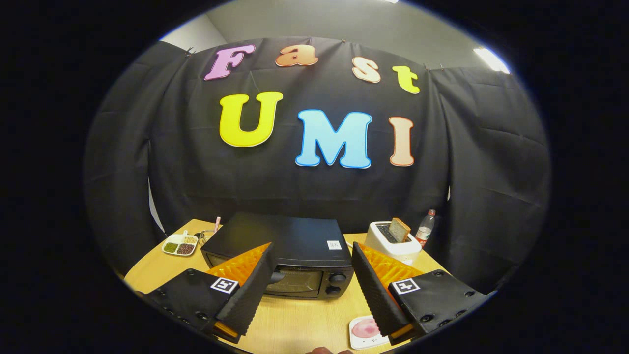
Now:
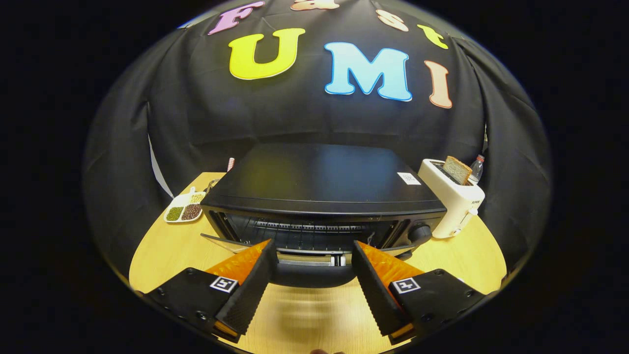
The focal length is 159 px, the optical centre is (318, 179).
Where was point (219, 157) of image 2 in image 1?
[208, 208]
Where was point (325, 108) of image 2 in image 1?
[295, 179]
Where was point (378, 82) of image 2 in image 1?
[341, 152]
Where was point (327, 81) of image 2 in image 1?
[297, 153]
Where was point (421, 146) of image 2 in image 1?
[381, 206]
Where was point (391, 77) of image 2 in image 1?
[353, 145]
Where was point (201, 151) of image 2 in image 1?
[193, 201]
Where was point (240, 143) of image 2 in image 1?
[226, 200]
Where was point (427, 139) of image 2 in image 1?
[387, 199]
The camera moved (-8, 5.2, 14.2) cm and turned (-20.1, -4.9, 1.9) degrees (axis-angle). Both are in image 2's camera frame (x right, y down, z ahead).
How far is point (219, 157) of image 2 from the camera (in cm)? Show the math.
Match in image 1: (208, 208)
Lens distortion: too large to triangulate
Depth ≈ 55.6 cm
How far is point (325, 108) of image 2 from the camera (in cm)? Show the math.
Match in image 1: (295, 179)
Lens distortion: too large to triangulate
Depth ≈ 51.8 cm
